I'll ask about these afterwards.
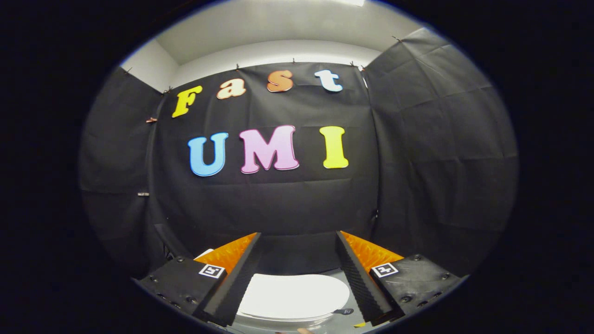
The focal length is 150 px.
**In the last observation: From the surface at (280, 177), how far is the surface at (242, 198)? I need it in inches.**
The distance separating the surface at (280, 177) and the surface at (242, 198) is roughly 10.3 in.

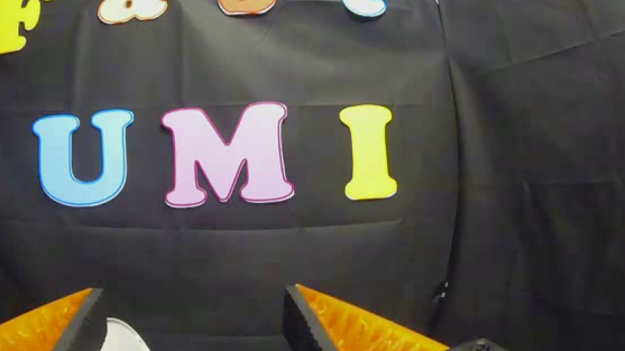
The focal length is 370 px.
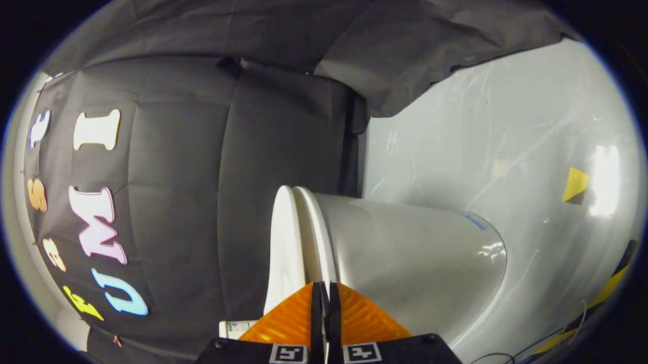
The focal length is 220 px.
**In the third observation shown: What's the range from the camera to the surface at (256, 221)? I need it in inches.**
The depth of the surface at (256, 221) is 27.5 in.

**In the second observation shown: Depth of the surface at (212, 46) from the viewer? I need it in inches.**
The surface at (212, 46) appears at a camera distance of 39.0 in.

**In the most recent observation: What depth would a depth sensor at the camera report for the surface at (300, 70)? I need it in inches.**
The distance between the lens and the surface at (300, 70) is 26.7 in.

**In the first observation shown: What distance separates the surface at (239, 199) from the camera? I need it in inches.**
The estimated depth of the surface at (239, 199) from the camera is 32.2 in.

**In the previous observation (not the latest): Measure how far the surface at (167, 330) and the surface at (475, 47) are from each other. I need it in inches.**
The actual distance between the surface at (167, 330) and the surface at (475, 47) is close to 52.5 in.

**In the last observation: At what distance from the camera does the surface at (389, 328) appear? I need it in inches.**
In camera coordinates, the surface at (389, 328) has a depth of 2.9 in.

